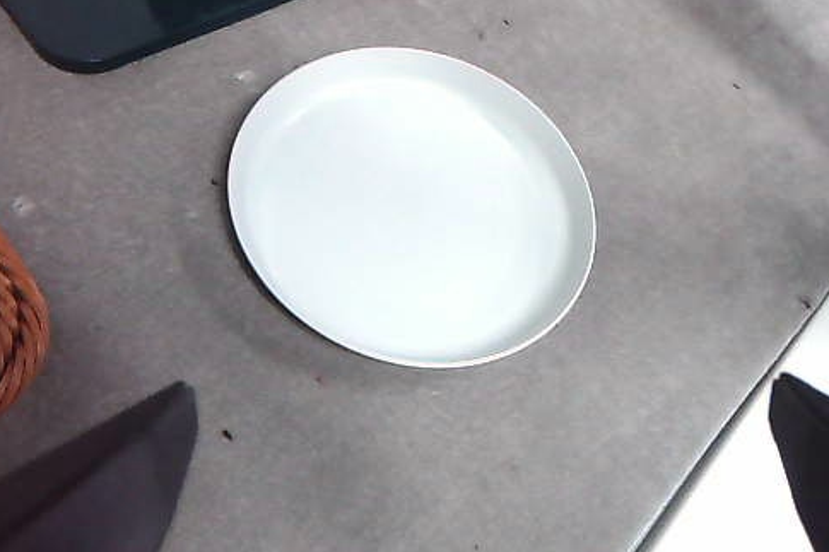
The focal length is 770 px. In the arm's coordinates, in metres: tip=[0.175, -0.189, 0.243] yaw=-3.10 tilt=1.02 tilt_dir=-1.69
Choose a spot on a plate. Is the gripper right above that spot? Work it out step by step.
Plate: at (409, 204)
Going straight down, the gripper lands: below the image
Error right in the image ≈ 0.012 m
Error up in the image ≈ 0.197 m
Image right, in the arm's axes = (cos(yaw), sin(yaw)) = (cos(-3.10), sin(-3.10)) = (-0.999, -0.042)
Image up, in the arm's axes = (-sin(yaw), cos(yaw)) = (0.042, -0.999)
Move = error right · image right + error up · image up = 0.012 · (-0.999, -0.042) + 0.197 · (0.042, -0.999) = (-0.004, -0.197) m
New position = tip + move = (0.175, -0.189) + (-0.004, -0.197) = (0.171, -0.386) m
Length of the move = √((-0.004)² + (-0.197)²) = 0.197 m
Lined up (within 0.02 m)? 0.197 ≥ 0.02, so no
